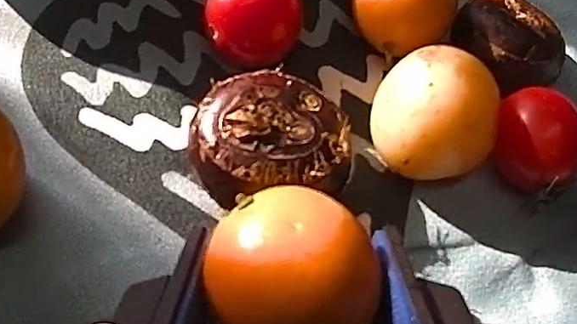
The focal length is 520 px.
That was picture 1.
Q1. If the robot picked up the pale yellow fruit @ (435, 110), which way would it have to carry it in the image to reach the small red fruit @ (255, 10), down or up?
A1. up

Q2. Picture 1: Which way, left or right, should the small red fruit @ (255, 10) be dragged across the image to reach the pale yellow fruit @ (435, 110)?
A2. right

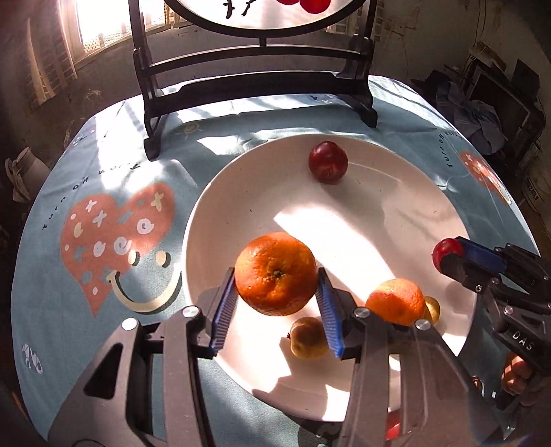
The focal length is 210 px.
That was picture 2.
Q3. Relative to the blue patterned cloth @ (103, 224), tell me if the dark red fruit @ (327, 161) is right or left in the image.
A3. right

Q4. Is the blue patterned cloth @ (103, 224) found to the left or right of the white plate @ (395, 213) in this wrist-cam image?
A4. left

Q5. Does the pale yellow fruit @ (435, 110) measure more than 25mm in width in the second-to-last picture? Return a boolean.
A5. true

